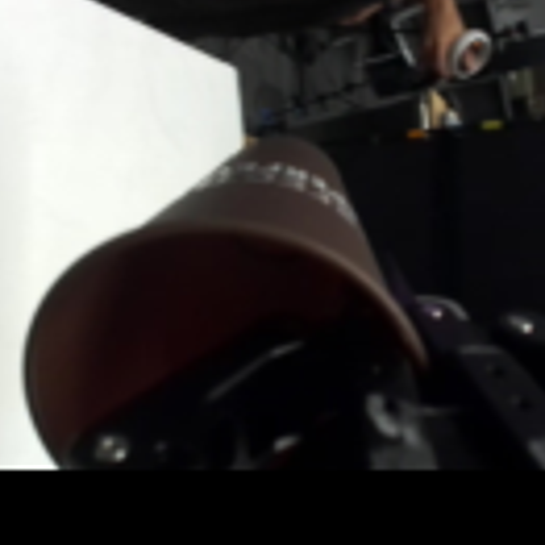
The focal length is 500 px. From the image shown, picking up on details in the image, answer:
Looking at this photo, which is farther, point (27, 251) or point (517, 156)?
point (517, 156)

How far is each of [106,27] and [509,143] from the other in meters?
0.823

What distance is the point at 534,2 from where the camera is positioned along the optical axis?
2164 mm

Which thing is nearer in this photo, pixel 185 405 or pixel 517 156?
pixel 185 405

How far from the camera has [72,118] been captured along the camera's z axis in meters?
0.454

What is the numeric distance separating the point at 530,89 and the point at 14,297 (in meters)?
2.367

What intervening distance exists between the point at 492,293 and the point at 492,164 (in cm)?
26.3

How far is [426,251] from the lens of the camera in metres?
1.054

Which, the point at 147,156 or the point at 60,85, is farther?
the point at 147,156

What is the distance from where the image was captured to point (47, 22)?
1.429 feet

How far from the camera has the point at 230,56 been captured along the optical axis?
1.958 m

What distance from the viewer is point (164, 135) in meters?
0.552

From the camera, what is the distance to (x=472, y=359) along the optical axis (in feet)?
0.324

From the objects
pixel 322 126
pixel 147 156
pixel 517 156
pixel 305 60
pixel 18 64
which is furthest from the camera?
pixel 305 60

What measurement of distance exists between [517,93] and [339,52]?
2.889ft

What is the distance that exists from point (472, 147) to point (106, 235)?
0.824 m

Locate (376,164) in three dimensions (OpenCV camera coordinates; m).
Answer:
(0.235, -0.245, 1.112)

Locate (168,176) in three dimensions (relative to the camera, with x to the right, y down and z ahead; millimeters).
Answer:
(-116, -107, 555)

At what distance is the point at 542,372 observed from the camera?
0.368 feet

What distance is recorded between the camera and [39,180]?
424 millimetres

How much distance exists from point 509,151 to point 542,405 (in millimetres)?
1040

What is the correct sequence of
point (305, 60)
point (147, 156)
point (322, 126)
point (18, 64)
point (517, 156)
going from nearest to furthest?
point (18, 64) → point (147, 156) → point (517, 156) → point (322, 126) → point (305, 60)

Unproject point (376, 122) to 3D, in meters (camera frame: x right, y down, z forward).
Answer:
(0.353, -0.509, 1.654)
